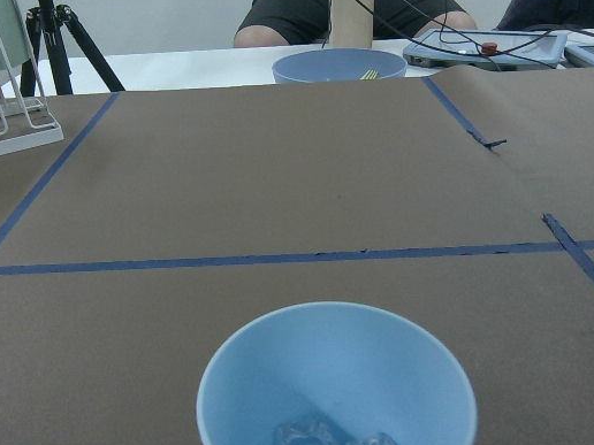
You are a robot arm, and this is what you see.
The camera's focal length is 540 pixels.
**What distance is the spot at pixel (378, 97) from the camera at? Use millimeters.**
641mm

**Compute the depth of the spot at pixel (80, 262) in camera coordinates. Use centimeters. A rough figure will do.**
36cm

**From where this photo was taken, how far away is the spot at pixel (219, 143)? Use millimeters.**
537mm

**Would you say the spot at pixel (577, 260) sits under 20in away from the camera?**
yes

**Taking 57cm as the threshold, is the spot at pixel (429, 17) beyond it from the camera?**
yes

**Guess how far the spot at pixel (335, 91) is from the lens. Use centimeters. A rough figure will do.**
67cm

